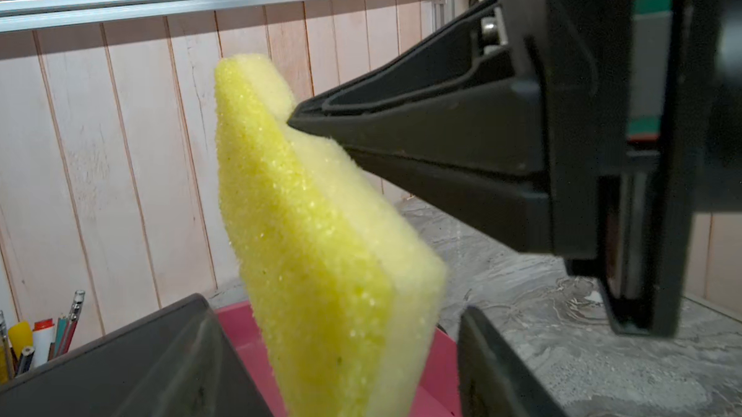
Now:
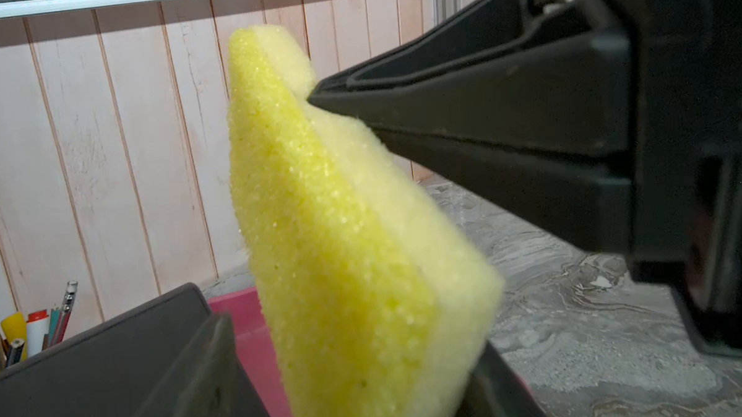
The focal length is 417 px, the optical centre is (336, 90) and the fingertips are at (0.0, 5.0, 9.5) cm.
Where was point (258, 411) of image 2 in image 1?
out of view
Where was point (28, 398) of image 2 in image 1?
[31, 404]
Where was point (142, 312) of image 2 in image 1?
[146, 323]
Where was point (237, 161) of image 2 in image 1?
[226, 179]
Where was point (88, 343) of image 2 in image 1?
[94, 352]
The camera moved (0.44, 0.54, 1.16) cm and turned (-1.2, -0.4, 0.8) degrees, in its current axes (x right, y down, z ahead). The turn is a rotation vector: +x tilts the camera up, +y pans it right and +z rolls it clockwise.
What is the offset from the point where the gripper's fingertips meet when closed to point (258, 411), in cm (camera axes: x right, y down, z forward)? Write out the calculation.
Same point in image 1: out of view, so can't triangulate
Depth: about 17.8 cm
Right of the camera: about -3.3 cm
Down from the camera: about 12.9 cm
From the fingertips = (right, down, depth) - fingertips = (-3.3, 12.9, 17.8) - (0.0, 5.0, 9.5) = (-3.3, 7.9, 8.3) cm
Is that point where the fingertips would close? no
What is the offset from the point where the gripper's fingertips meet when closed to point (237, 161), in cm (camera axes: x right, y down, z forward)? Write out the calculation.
Same point in image 1: (226, 179)
Lens distortion: small, but non-square pixels can throw off triangulation
Depth: about 13.5 cm
Right of the camera = (x - centre x) * depth / focal length = (237 - 336) * 13.5 / 417 = -3.2 cm
Down from the camera = (y - centre y) * depth / focal length = (161 - 90) * 13.5 / 417 = 2.3 cm
From the fingertips = (right, down, depth) - fingertips = (-3.2, 2.3, 13.5) - (0.0, 5.0, 9.5) = (-3.2, -2.7, 4.0) cm
Is that point where the fingertips would close? no
